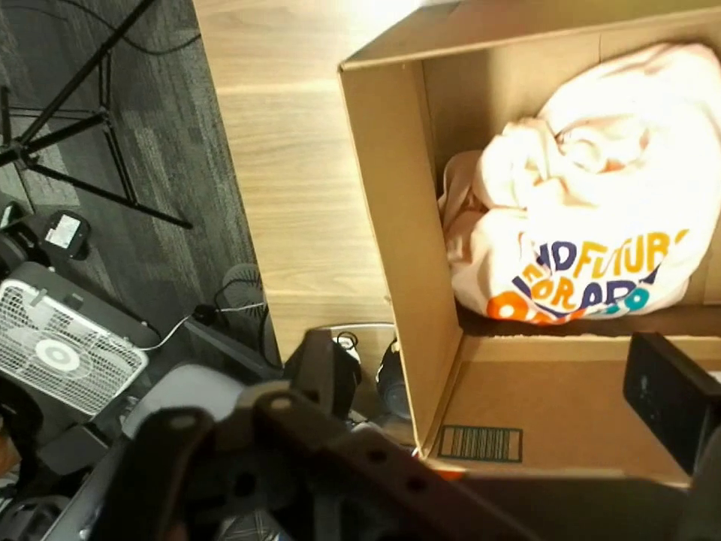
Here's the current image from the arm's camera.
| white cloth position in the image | (615, 188) |
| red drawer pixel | not found |
